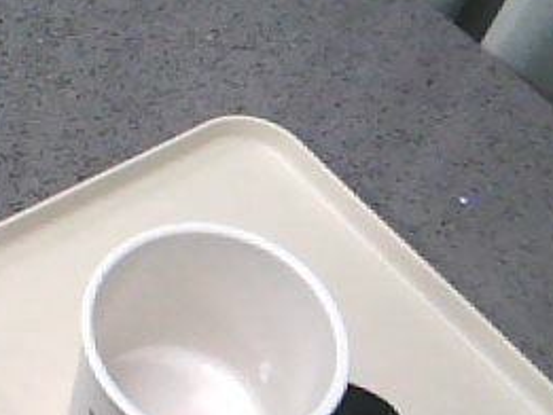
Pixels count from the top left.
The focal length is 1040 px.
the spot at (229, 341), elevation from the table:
23 millimeters.
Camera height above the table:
387 millimeters.
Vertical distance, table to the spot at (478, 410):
0 millimeters.
